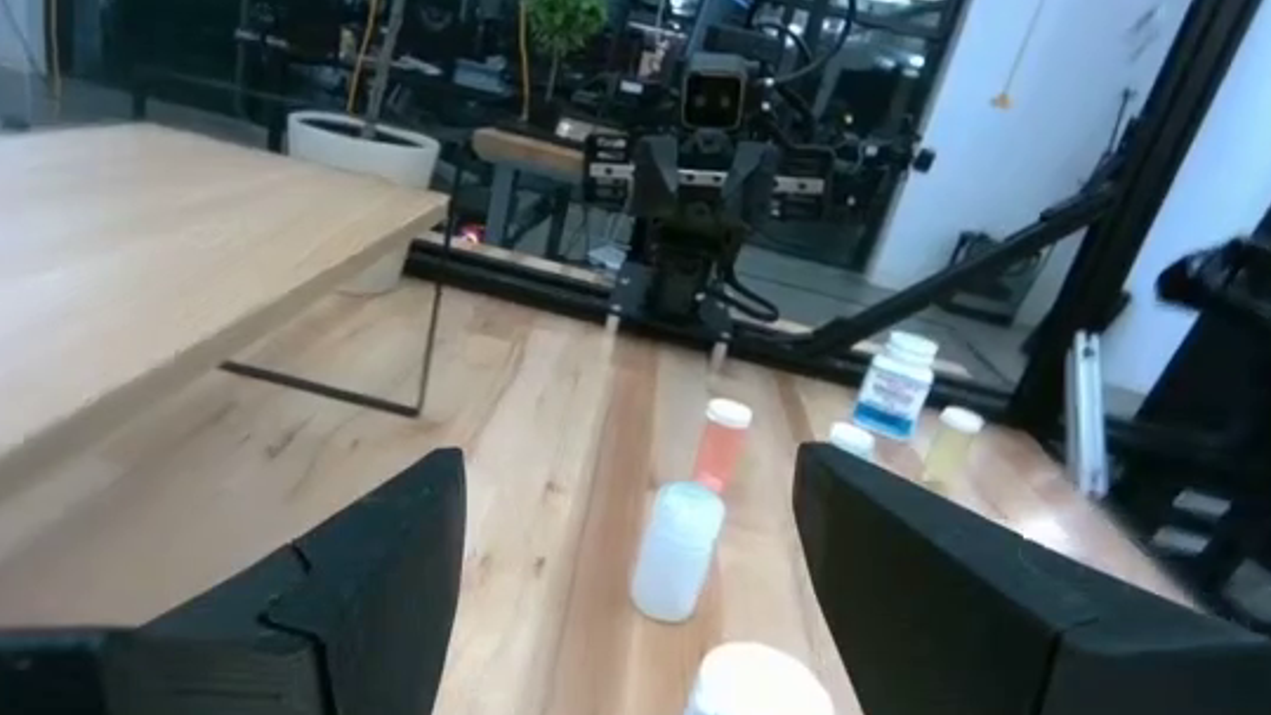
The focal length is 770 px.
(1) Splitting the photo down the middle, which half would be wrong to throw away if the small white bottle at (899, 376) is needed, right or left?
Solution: right
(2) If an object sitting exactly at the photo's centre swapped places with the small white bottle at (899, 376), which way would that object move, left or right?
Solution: right
